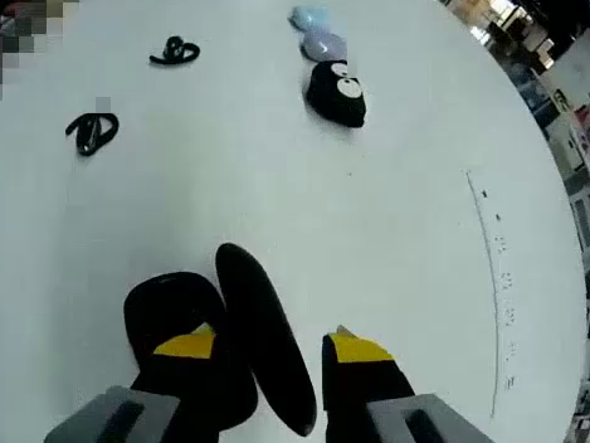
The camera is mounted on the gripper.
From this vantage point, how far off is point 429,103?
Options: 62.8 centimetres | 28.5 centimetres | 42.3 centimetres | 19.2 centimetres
28.5 centimetres
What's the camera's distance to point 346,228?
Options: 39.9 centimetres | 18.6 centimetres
18.6 centimetres
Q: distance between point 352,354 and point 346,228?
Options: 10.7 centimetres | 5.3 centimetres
10.7 centimetres
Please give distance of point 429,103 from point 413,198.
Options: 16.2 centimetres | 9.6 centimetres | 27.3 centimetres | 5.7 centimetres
16.2 centimetres
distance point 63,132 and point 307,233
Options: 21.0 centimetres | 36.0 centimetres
21.0 centimetres
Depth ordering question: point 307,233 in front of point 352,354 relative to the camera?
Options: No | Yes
No
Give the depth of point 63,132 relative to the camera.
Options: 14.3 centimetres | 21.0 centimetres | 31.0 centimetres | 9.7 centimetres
14.3 centimetres
